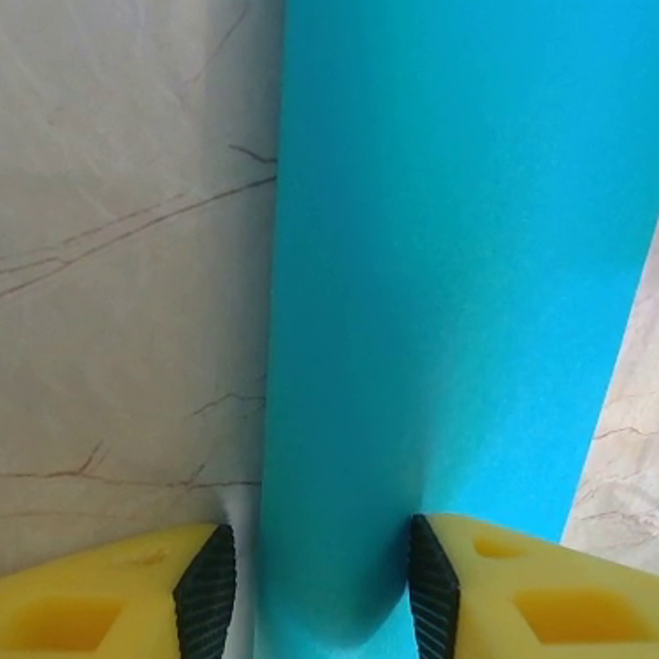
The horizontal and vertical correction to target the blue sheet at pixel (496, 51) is 2cm right and 6cm up.
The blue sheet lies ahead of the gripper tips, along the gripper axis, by 2cm.
